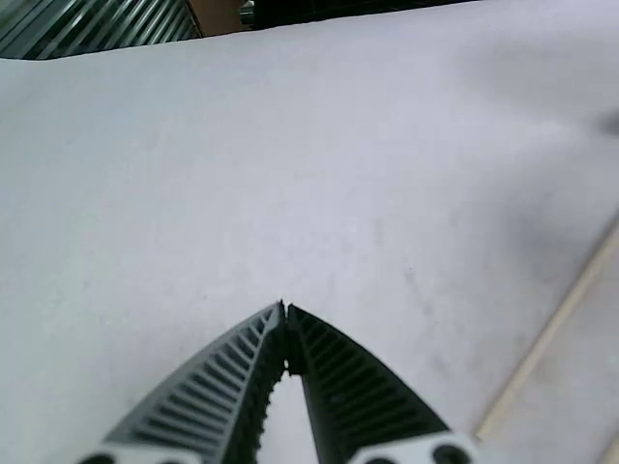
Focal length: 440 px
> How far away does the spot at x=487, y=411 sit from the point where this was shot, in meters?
About 0.194 meters
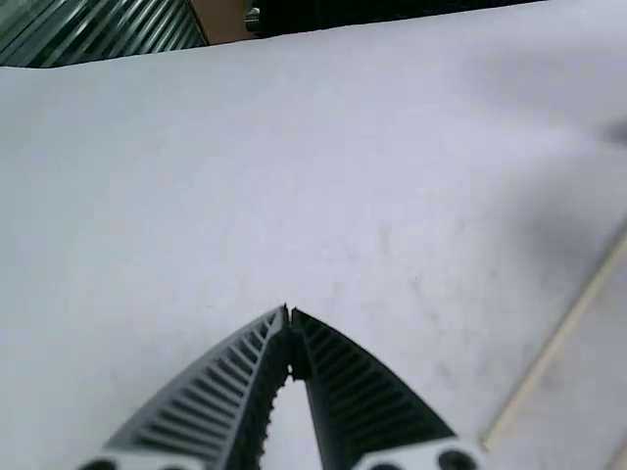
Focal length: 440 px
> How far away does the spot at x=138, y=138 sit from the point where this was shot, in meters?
About 0.411 meters
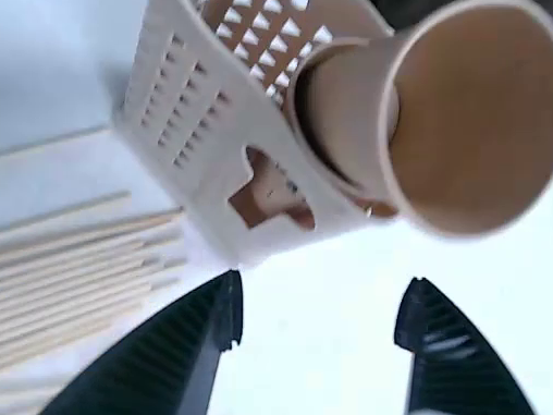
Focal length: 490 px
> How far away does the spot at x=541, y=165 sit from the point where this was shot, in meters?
About 0.175 meters
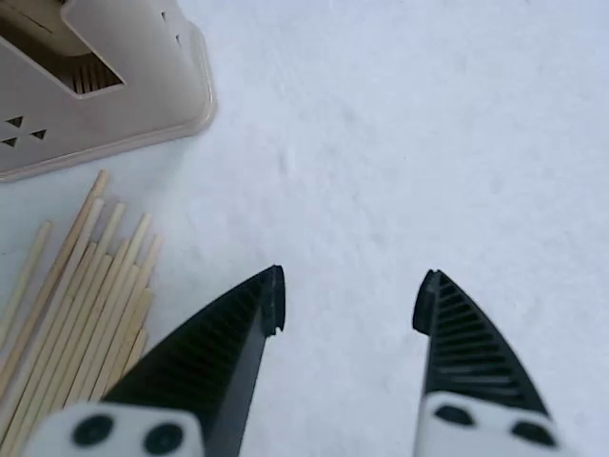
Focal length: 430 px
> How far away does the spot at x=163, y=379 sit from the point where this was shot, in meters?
About 0.087 meters
